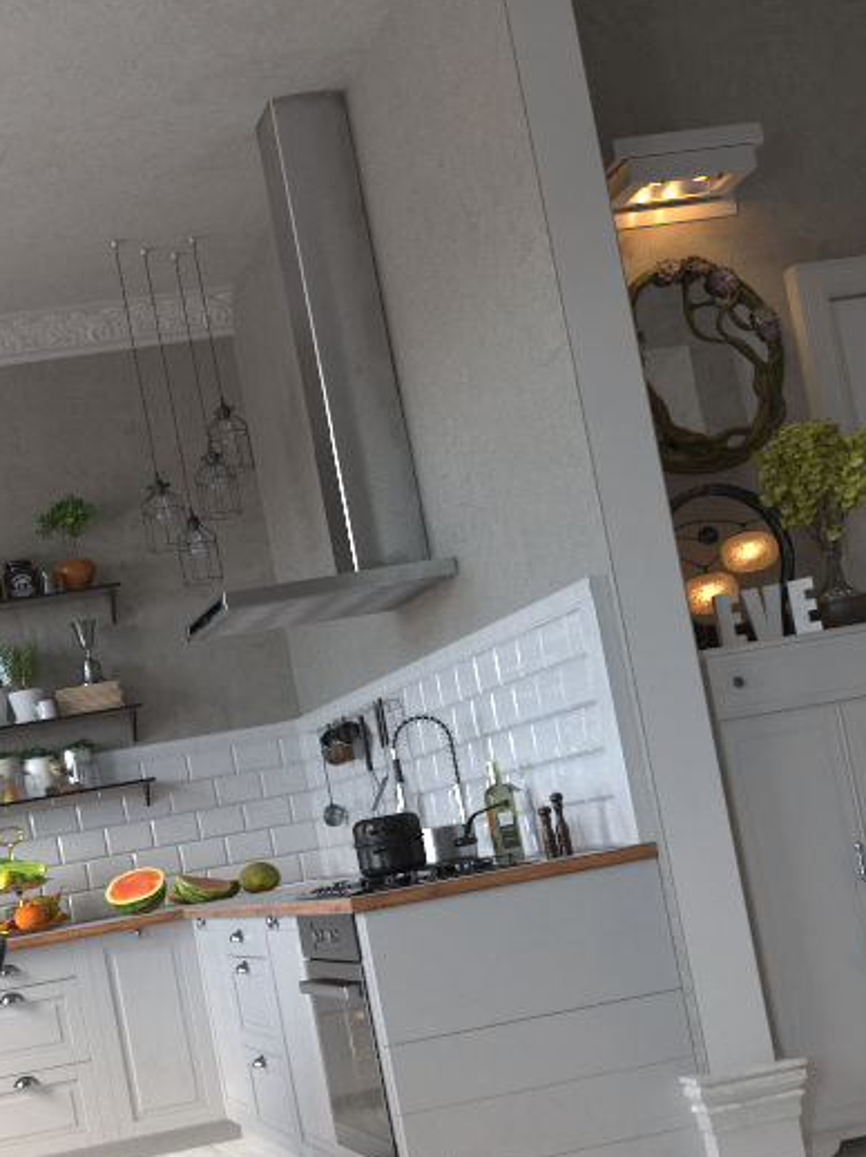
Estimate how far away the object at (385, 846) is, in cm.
492.7
